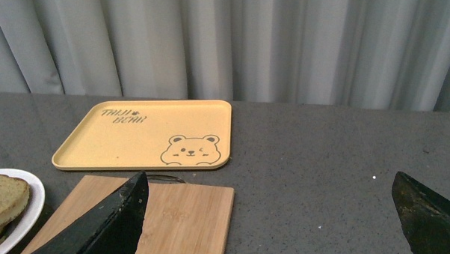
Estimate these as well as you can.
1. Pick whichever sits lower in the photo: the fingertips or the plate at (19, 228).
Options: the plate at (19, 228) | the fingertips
the plate at (19, 228)
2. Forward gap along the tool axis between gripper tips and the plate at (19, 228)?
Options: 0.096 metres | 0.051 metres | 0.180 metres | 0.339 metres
0.180 metres
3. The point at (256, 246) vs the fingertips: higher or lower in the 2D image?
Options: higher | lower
lower
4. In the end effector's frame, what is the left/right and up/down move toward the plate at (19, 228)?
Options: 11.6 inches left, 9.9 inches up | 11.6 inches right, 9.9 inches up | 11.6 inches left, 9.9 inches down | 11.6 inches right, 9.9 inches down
11.6 inches left, 9.9 inches down
